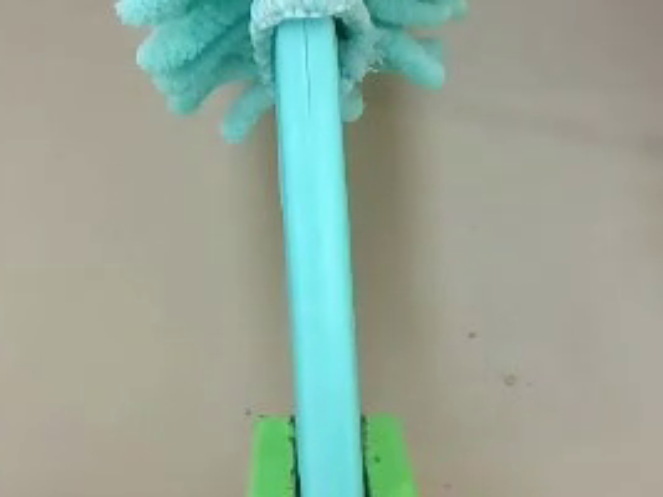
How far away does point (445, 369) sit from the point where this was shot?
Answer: Around 0.391m
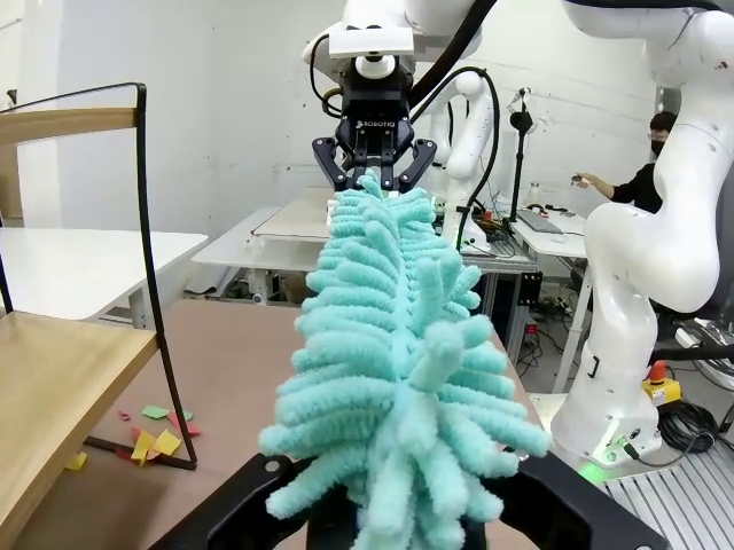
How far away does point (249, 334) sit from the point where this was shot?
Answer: Around 0.647m
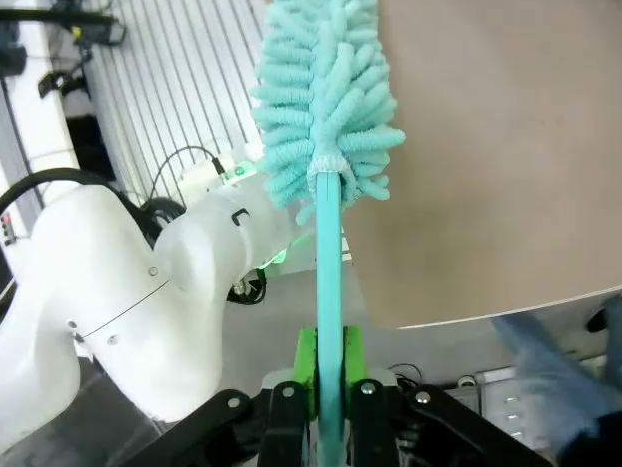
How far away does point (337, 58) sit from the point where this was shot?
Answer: Around 0.144m
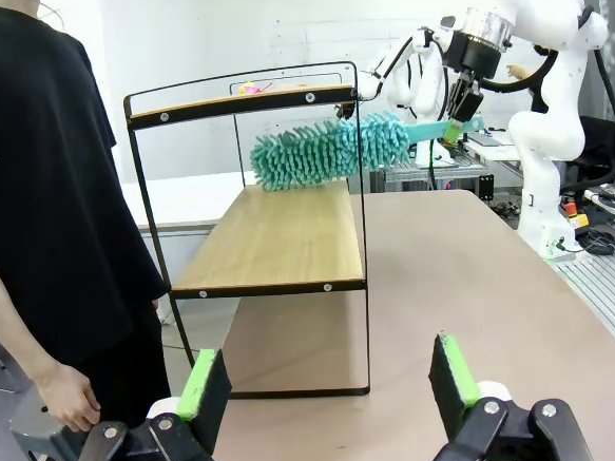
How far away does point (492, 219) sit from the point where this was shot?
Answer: Around 0.879m
